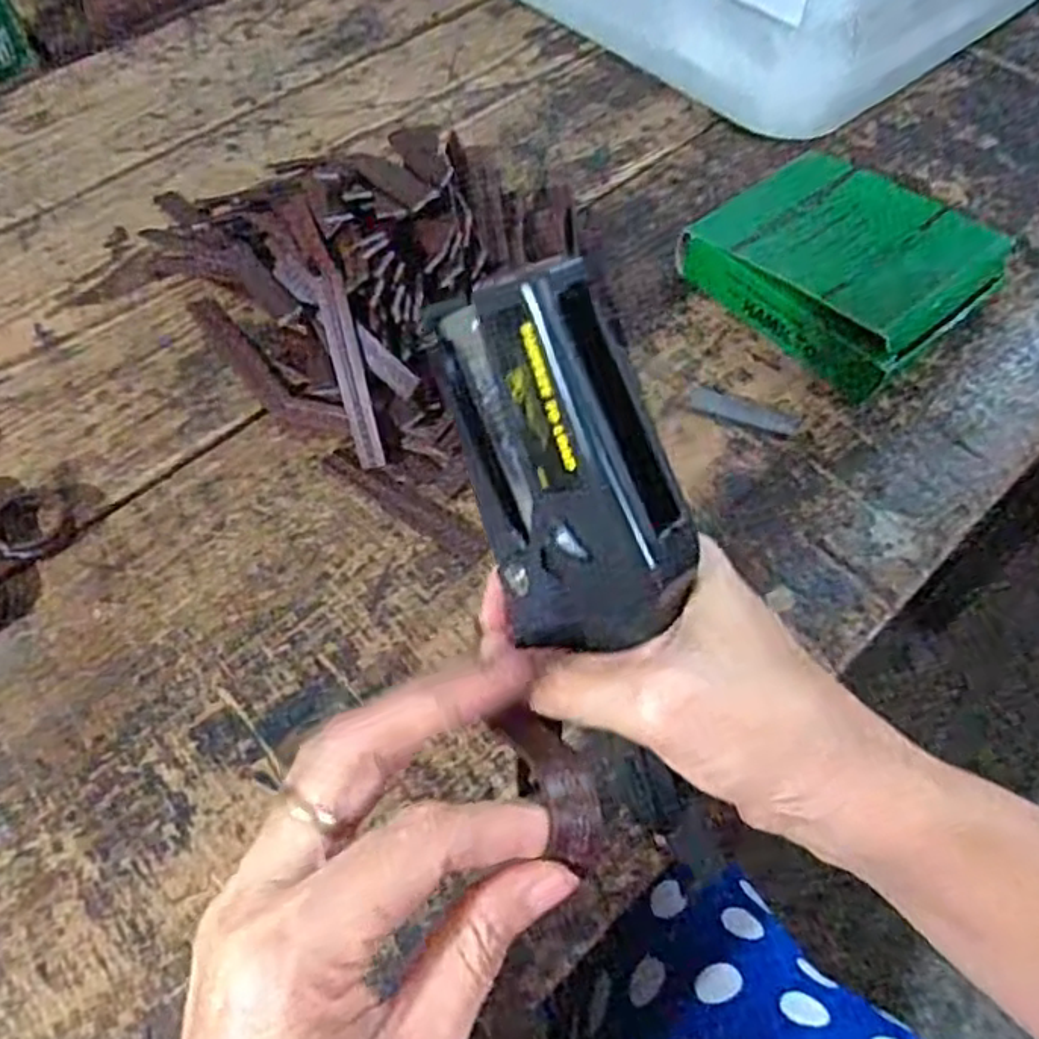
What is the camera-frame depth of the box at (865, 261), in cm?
46.5
